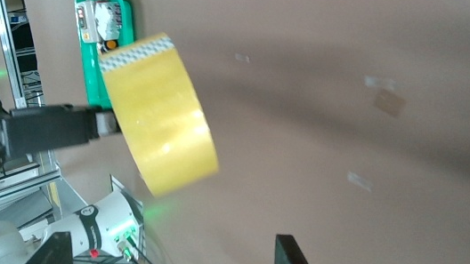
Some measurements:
Query: How far would I have to move to get from the tape at (158, 114) to the green tray at (97, 96) in a straight line (millimeters)? Reply in plain English.
Result: Just about 833mm.
Query: Planning a pinch grasp on the tape at (158, 114): how wide is it (millimeters)? Reply in plain English.
Result: Looks like 47mm.
Query: Could you tell me how long the tape at (158, 114) is in the real world (millimeters)? Reply in plain English.
Result: That's around 94mm.
Query: What's the distance to the tape at (158, 114) from the camera position (millimeters)? Reply in plain English.
Result: Somewhere near 196mm.
Query: If I'm looking through this camera, how far away is the green tray (millimeters)? Reply in plain English.
Result: It's 983mm away.
